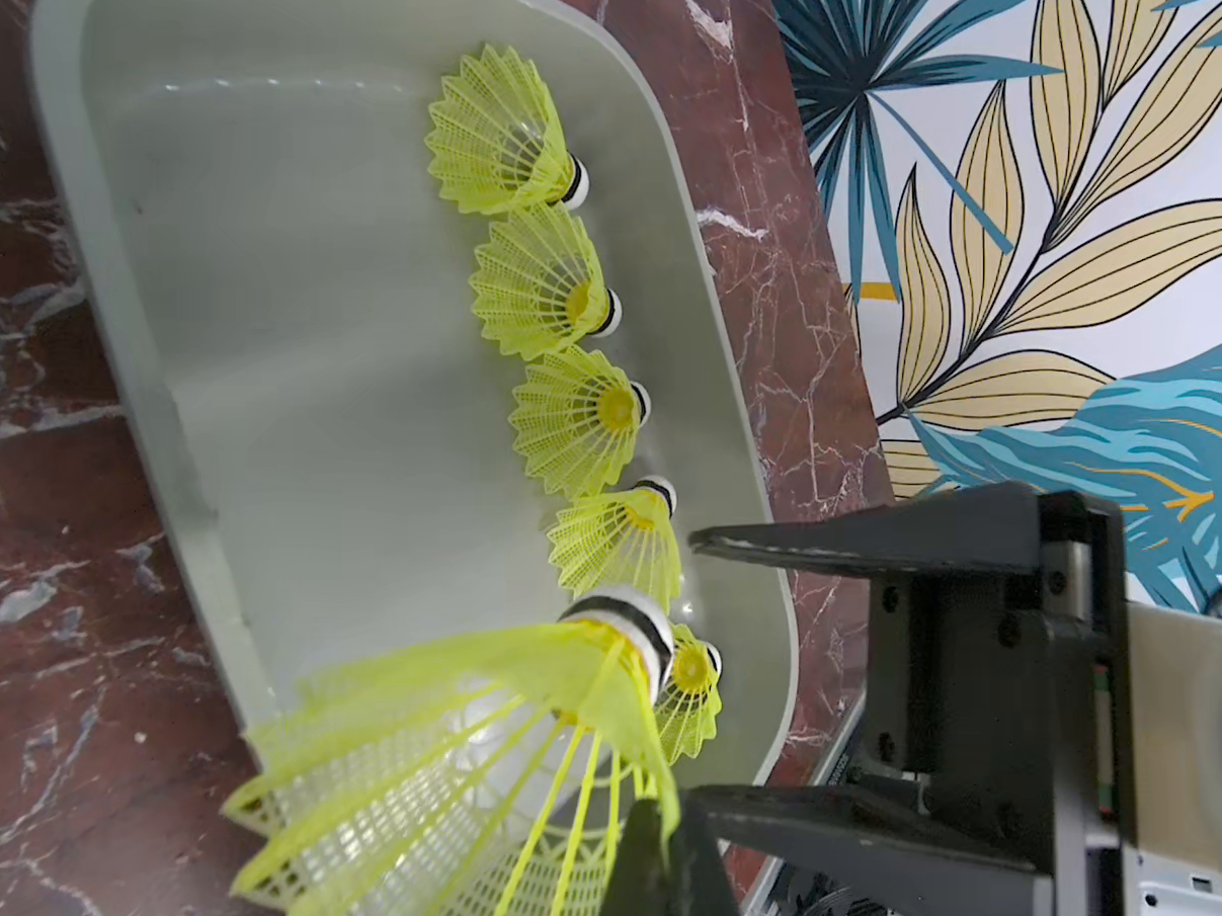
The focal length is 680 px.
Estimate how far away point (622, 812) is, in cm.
13.0
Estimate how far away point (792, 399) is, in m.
0.548
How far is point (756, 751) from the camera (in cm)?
34.2
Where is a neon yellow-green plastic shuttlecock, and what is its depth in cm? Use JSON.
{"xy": [500, 161], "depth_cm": 30.3}
